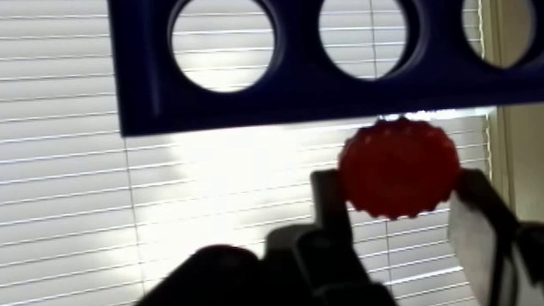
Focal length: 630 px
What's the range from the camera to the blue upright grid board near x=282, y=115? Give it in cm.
15.4 cm

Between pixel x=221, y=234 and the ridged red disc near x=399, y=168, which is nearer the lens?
the ridged red disc near x=399, y=168

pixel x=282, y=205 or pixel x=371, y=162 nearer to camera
pixel x=371, y=162

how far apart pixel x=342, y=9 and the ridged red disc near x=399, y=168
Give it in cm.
64.4 cm

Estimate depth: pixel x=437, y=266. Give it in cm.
86.2 cm

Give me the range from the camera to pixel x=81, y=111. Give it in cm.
69.9 cm

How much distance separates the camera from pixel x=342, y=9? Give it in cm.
77.1 cm

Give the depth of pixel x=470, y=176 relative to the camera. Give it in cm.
15.9 cm

